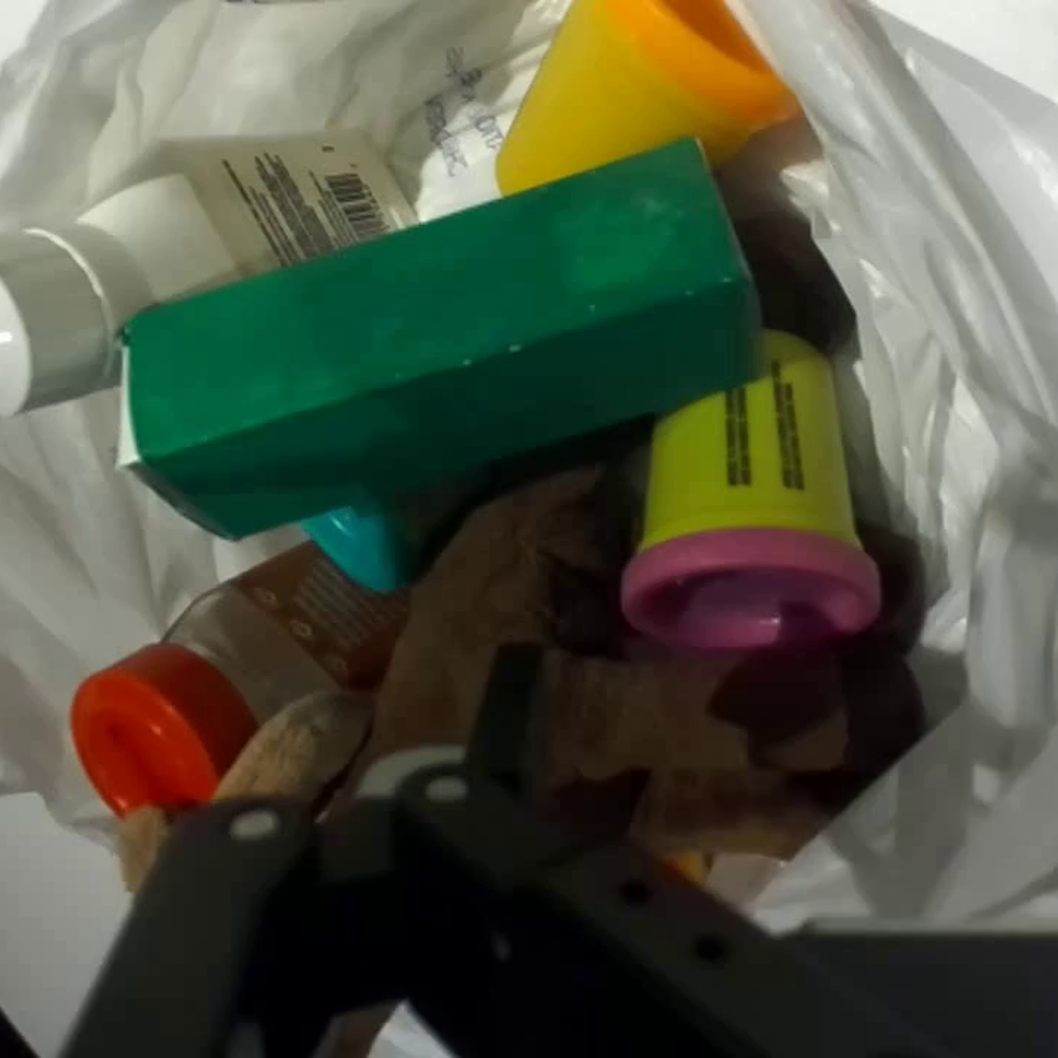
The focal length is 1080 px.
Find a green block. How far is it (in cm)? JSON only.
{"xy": [438, 337], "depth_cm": 18.8}
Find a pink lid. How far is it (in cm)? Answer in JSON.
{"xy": [751, 591], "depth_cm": 21.4}
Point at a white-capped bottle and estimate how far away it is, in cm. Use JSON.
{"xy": [174, 234], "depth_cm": 21.1}
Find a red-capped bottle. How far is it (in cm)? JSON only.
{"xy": [160, 720], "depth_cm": 22.0}
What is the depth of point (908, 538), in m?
0.240
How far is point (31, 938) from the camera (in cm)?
54.2
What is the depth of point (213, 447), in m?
0.189
